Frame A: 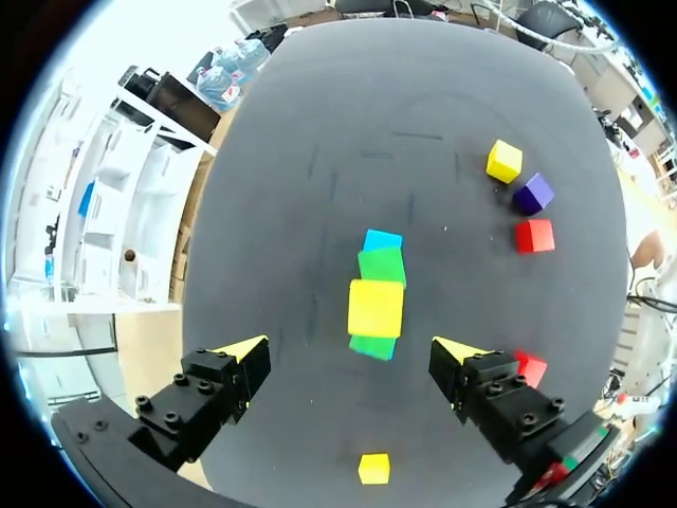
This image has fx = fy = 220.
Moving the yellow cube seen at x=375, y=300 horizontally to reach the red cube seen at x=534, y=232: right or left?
Right
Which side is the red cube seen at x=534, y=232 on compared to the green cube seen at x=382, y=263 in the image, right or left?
Right
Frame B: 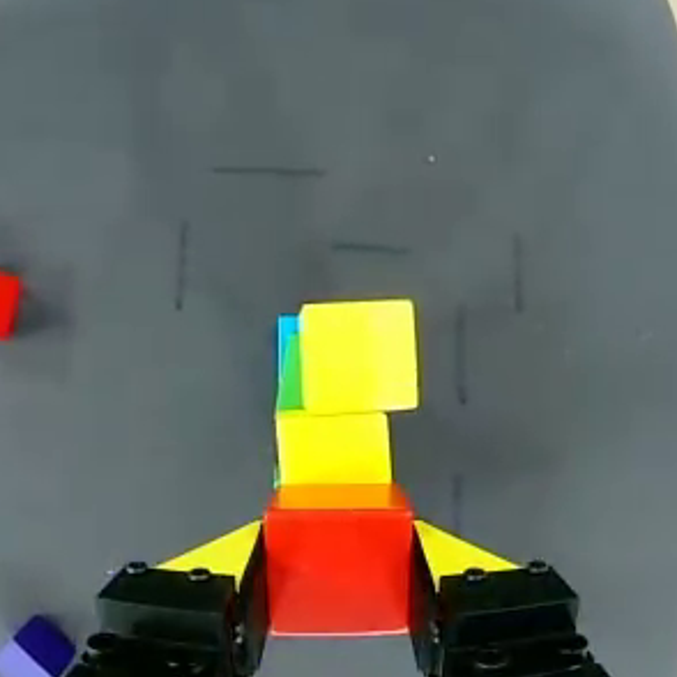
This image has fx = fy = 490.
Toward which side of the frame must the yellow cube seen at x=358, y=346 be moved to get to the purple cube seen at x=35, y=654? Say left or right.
Left
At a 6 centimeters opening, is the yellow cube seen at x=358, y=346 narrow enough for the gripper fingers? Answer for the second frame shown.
Yes
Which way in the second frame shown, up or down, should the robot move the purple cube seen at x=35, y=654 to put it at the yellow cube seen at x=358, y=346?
Up
